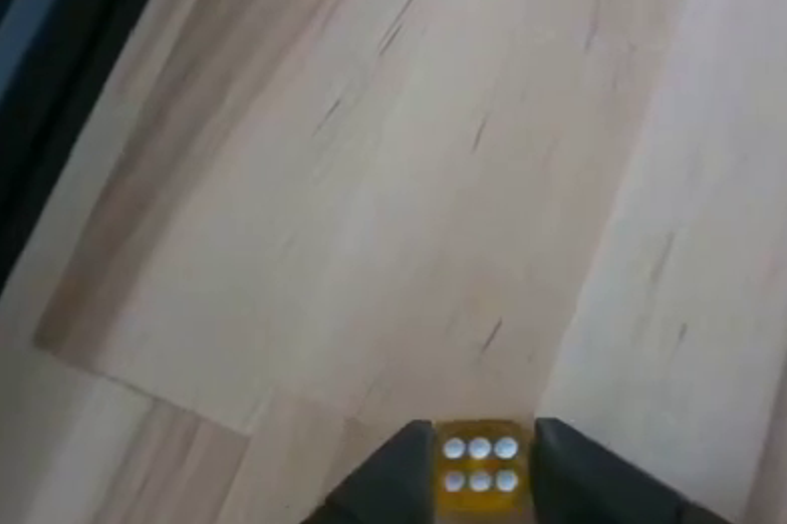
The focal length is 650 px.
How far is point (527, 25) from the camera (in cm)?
11.7
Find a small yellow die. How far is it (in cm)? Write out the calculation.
Location: (478, 466)
Edge pixels: (480, 420), (480, 512)
Apparent size = 512 − 420 = 92 px
Actual size ≈ 1.4 cm
Distance = focal length × actual size / apparent size = 650 × 1.4 / 92 = 9.9 cm
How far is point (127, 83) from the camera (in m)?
0.12
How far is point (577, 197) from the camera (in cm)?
11.2
